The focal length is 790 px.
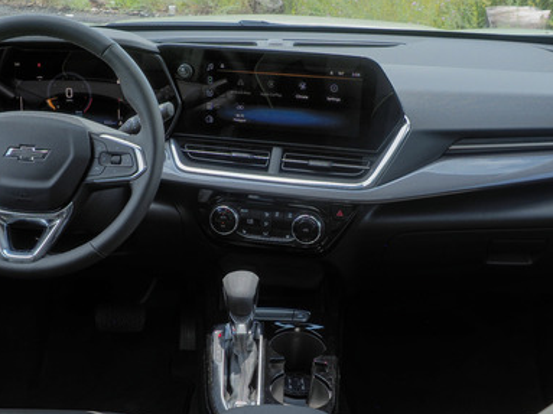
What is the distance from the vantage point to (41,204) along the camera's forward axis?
1710 millimetres

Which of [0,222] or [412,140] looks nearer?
[0,222]

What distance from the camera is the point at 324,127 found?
2327 mm

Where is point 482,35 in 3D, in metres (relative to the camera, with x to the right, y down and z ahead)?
(0.65, -0.54, 2.52)

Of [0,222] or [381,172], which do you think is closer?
[0,222]

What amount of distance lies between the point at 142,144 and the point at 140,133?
0.22 feet

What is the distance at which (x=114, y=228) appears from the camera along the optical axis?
1.68m

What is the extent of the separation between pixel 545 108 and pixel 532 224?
320 mm

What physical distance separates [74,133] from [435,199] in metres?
1.01

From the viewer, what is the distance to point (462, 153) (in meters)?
2.19

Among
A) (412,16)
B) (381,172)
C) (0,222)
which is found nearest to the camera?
(0,222)

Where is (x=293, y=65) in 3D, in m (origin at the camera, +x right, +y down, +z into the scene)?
(0.05, -0.41, 2.28)

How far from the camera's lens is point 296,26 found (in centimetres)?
254

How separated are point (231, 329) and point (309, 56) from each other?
2.63 feet

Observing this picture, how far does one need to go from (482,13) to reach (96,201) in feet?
4.74

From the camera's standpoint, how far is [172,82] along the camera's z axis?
2.32 m

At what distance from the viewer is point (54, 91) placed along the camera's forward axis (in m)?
2.34

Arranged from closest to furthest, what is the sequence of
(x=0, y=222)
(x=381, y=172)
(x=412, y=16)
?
(x=0, y=222)
(x=381, y=172)
(x=412, y=16)

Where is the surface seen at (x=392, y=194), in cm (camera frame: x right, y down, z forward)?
(31, -3, 216)

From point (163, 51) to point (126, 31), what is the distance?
239mm

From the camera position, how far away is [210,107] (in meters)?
2.37

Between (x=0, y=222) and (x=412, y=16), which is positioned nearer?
(x=0, y=222)

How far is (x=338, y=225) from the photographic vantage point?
2.26 meters
